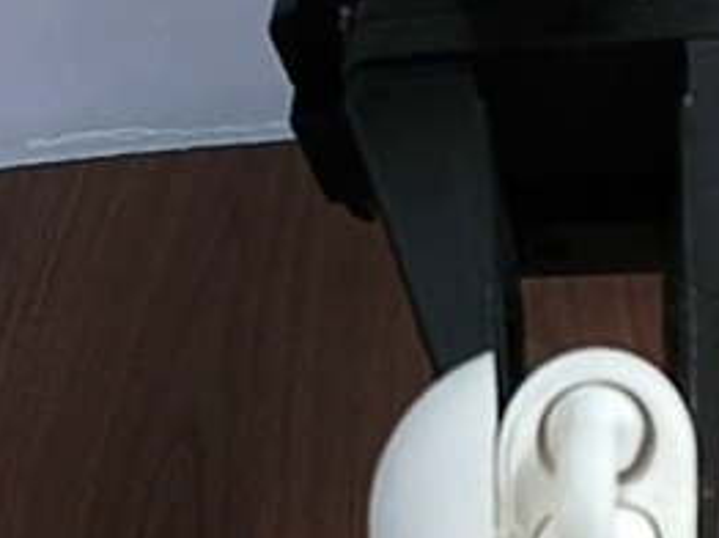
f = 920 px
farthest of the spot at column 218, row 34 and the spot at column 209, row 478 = spot at column 218, row 34
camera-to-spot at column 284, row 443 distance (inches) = 18.4
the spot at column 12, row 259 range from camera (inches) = 23.7
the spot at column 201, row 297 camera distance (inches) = 21.6
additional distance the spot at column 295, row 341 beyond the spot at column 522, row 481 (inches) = 16.2
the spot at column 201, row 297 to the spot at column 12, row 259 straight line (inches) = 6.0
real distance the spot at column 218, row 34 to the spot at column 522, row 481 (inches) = 23.3
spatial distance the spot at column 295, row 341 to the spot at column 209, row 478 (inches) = 3.8
